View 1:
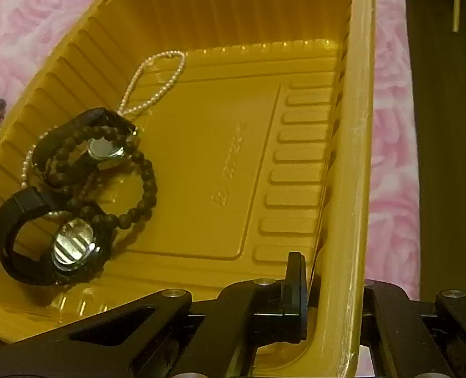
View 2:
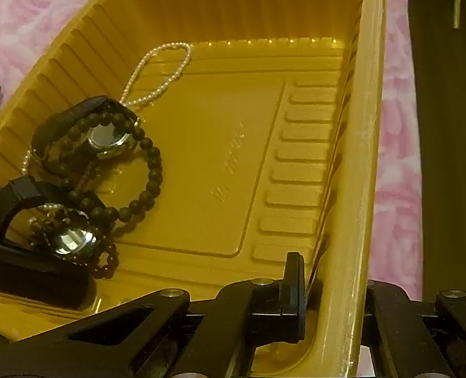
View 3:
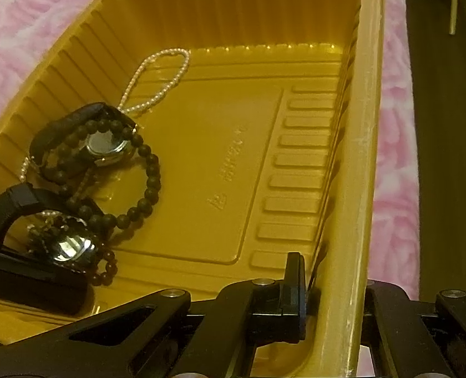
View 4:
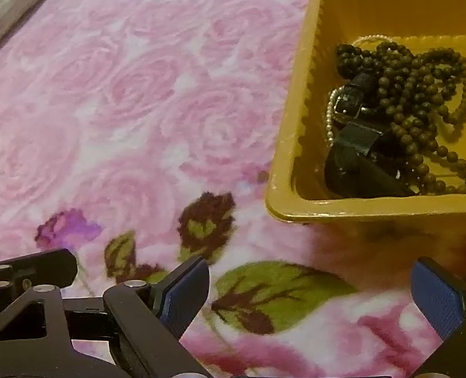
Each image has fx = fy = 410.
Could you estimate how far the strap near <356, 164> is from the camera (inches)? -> 8.4 inches.
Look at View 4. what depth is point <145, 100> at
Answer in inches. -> 15.0 inches.
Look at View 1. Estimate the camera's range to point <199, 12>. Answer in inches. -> 11.1 inches.
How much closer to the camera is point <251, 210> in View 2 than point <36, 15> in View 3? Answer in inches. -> 4.4 inches.
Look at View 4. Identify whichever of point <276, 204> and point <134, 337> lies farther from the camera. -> Point <276, 204>.
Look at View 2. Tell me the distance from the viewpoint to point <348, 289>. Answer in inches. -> 3.9 inches.
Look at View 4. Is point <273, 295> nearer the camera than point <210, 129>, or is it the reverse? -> Point <273, 295>.
